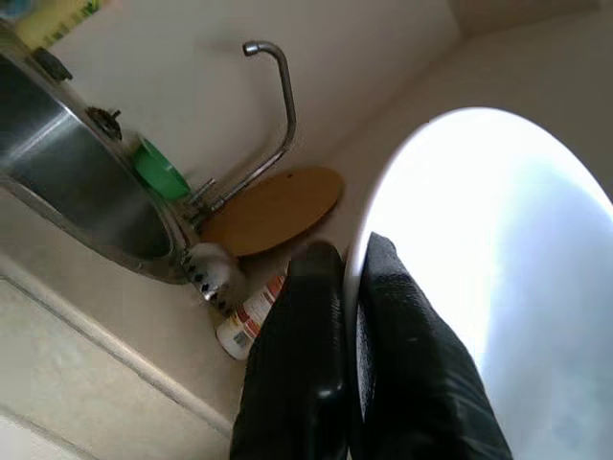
In this image, is the point at (104, 109) over 200 centimetres away from the camera? True or false? -> false
In this image, is the point at (228, 360) over 50 centimetres away from the camera? True or false? -> false
In this image, is the point at (516, 302) over 30 centimetres away from the camera? True or false? -> false
